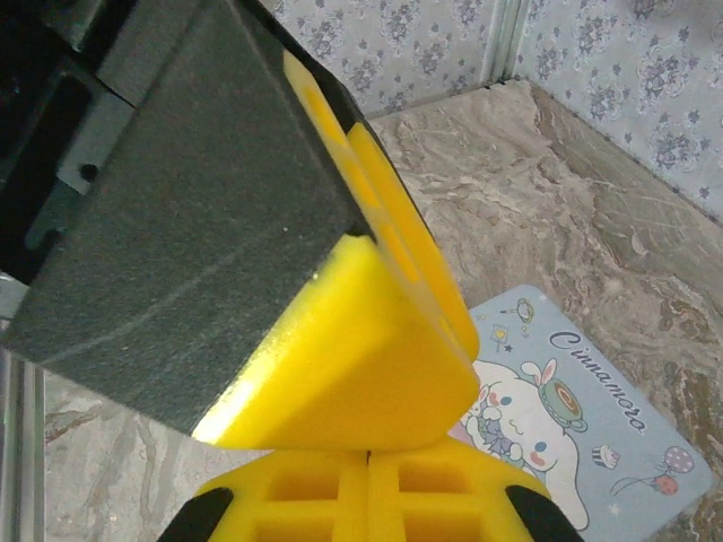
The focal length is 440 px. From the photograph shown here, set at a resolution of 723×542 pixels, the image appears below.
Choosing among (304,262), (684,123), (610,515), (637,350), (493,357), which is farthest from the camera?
(684,123)

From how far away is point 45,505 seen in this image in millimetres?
334

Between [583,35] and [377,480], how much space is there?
2.261ft

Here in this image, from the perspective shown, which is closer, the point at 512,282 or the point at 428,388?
the point at 428,388

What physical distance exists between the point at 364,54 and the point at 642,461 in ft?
1.915

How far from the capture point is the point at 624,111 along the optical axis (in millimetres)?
564

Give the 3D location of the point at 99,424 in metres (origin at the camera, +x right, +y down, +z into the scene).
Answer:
(-0.224, 0.130, 0.371)

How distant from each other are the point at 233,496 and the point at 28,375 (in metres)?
0.448

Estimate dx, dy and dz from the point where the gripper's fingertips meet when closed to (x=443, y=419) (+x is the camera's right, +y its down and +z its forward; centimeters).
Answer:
(1.2, -1.2, -2.3)

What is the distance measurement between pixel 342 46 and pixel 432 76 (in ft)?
0.558

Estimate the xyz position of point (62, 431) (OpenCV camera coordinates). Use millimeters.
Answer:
(-253, 135, 367)

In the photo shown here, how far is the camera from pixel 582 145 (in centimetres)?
58.7

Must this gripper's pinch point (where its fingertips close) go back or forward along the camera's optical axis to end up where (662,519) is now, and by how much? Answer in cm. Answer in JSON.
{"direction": "forward", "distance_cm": 15.9}

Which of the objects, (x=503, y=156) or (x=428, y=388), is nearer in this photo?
(x=428, y=388)

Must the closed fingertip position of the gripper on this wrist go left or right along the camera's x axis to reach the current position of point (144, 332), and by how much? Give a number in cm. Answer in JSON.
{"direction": "left", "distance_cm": 2.9}

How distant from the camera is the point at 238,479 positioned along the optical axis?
66 mm

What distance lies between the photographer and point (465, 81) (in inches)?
29.30

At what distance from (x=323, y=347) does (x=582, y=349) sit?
0.317 m

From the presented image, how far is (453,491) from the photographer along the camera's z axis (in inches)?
2.80

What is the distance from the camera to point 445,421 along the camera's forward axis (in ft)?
0.232

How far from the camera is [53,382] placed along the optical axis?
39.5 cm

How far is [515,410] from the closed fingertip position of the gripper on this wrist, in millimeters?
233

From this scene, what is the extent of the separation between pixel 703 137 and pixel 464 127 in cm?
27.5

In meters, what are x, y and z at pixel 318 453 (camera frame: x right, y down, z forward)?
(-0.007, 0.030, 0.073)

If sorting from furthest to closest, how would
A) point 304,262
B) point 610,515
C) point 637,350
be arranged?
1. point 637,350
2. point 610,515
3. point 304,262

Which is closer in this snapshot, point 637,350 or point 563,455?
point 563,455

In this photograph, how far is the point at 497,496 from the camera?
0.060 m
